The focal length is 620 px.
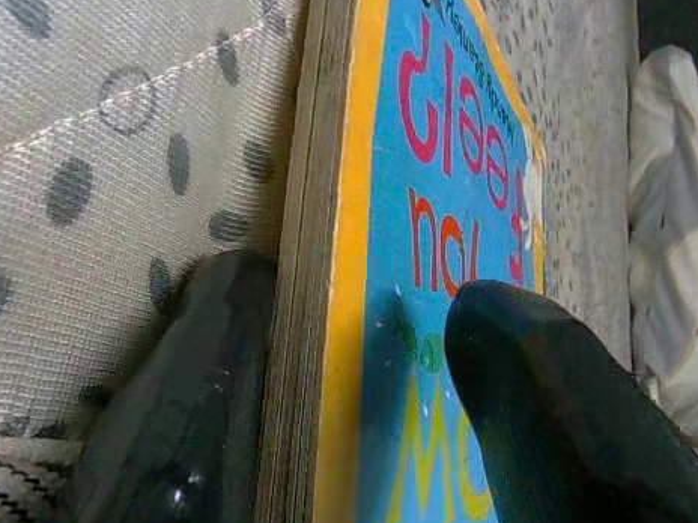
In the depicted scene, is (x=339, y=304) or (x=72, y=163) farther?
(x=339, y=304)

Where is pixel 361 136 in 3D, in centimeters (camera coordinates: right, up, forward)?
(0.2, 2.3, 11.2)

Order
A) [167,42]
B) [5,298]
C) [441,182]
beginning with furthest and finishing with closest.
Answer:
[441,182] > [167,42] > [5,298]

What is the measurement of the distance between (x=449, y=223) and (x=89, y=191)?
9.6 cm

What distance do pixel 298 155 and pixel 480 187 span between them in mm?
91

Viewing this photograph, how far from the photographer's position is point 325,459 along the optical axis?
87 mm

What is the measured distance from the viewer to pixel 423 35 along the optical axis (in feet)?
0.485

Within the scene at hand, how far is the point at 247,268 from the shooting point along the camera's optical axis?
0.088 meters

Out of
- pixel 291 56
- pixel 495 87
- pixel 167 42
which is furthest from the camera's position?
pixel 495 87

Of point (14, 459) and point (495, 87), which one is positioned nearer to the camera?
point (14, 459)

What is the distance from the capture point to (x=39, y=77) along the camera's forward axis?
0.070 meters

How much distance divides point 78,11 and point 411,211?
7.6 cm

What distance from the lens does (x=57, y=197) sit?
0.239ft

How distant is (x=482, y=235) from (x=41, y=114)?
133mm

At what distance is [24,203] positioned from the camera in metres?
0.069

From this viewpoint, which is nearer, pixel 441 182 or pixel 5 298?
pixel 5 298

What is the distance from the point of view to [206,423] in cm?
6.5

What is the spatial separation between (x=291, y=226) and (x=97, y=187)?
0.033 m

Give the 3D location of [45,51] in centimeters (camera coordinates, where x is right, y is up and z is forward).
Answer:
(-3.6, 2.5, 7.1)

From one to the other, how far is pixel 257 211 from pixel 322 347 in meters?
0.030

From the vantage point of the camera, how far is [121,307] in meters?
0.081

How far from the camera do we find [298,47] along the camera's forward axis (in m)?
0.119

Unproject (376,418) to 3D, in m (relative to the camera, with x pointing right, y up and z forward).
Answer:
(0.005, -0.027, 0.104)
